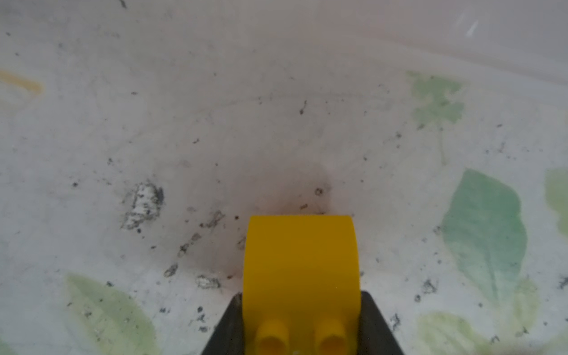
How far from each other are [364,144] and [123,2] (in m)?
0.08

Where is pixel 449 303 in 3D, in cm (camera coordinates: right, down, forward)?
(6.4, 4.5, 12.0)

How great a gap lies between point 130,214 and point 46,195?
0.087 ft

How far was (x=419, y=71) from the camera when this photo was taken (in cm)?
9.2

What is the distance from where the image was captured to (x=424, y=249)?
11.2 cm

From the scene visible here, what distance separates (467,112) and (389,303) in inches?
2.83

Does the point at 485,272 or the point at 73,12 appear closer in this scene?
the point at 73,12

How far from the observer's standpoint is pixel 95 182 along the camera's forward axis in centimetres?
10.4

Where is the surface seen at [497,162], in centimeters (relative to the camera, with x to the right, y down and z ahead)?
(7.5, -0.5, 10.2)

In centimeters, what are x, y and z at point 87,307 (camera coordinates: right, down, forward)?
(-7.0, 4.2, 11.9)

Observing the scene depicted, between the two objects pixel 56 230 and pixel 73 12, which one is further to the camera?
pixel 56 230

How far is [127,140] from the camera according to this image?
100mm

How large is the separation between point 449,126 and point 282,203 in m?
0.06

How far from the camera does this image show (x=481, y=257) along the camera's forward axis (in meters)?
0.11

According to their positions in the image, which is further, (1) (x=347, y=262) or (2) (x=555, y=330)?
(2) (x=555, y=330)

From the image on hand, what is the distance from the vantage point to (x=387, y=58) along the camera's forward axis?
9.1 centimetres

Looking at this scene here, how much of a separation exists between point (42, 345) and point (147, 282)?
0.149 ft

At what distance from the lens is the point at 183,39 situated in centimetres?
9.0

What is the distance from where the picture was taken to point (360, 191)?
0.10 m

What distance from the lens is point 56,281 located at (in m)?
0.12

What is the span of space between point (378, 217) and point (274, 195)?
0.04 metres
